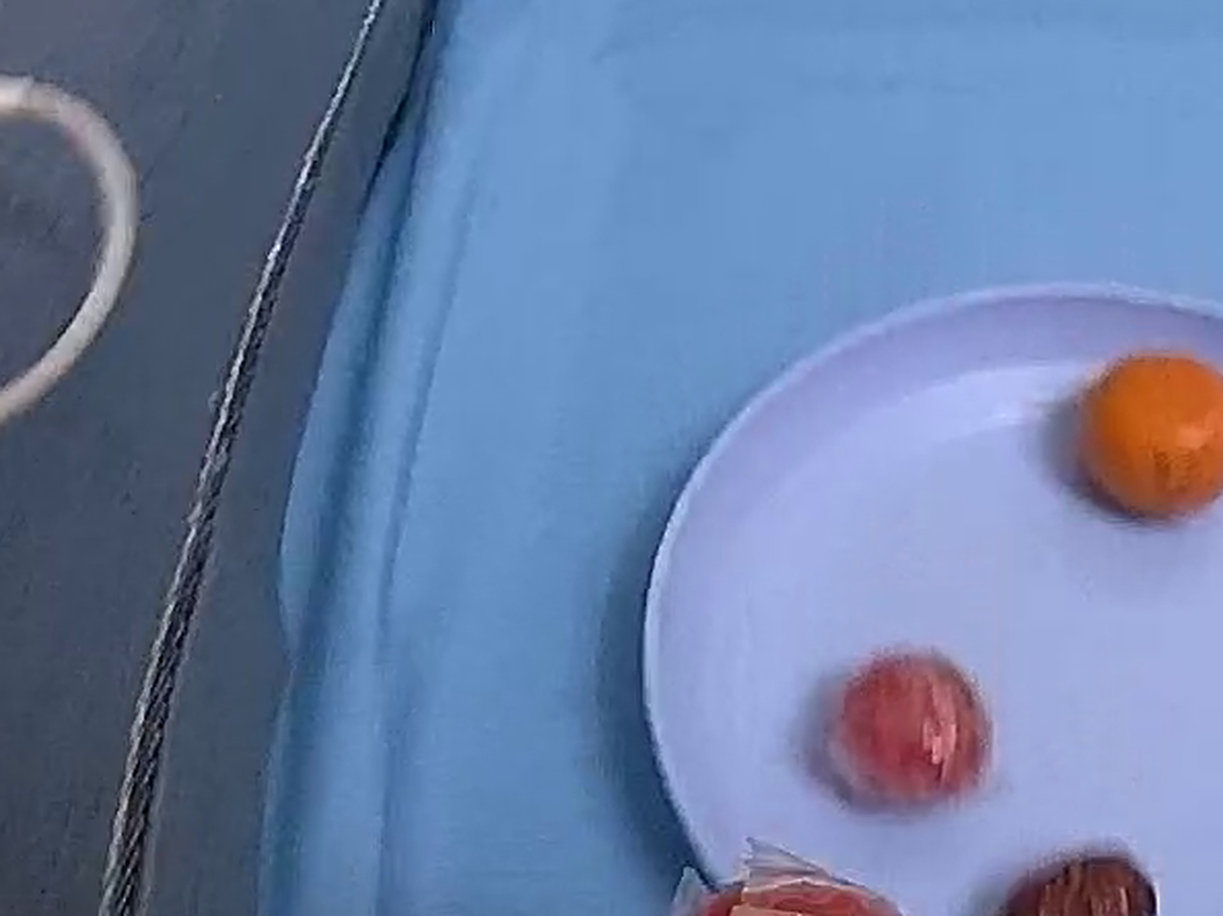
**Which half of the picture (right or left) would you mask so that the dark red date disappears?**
right

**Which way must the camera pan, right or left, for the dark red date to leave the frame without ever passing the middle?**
left

